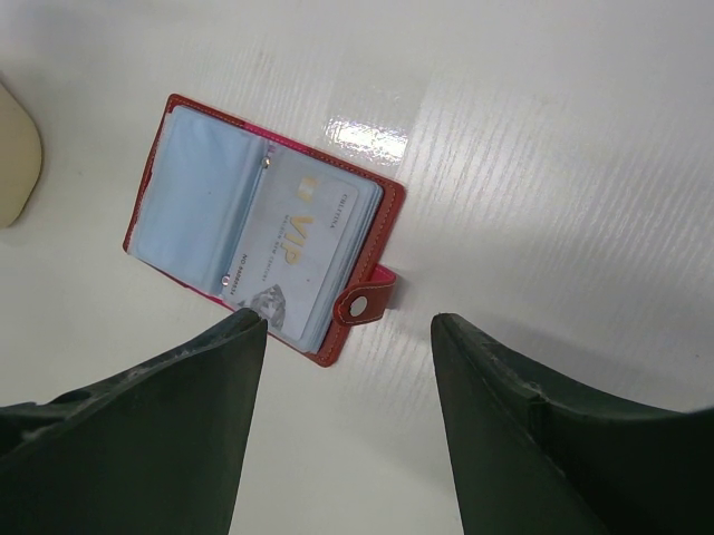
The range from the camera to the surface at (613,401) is 7 centimetres.
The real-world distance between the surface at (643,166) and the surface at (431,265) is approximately 10 centimetres.
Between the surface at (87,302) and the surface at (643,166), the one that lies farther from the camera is the surface at (87,302).
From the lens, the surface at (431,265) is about 21 centimetres away.
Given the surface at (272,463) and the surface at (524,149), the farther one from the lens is the surface at (272,463).
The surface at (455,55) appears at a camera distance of 20 centimetres.
